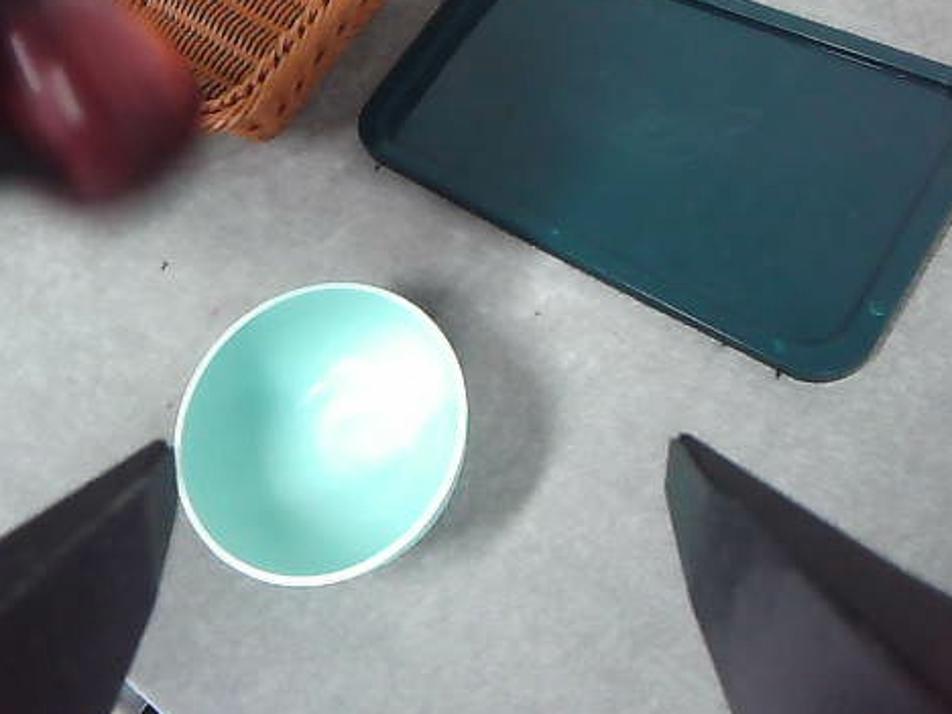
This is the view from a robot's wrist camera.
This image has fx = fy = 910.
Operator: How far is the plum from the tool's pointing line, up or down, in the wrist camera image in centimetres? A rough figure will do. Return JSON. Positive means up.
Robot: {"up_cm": 3}
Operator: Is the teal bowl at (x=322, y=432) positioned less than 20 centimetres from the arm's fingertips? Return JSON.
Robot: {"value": false}
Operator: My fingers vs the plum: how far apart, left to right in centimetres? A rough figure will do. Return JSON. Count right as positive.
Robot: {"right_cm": -8}
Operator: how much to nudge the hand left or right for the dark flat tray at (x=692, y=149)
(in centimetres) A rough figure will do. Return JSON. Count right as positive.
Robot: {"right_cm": 13}
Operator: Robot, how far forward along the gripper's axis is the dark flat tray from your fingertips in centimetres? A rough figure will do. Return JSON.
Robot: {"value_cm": 31}
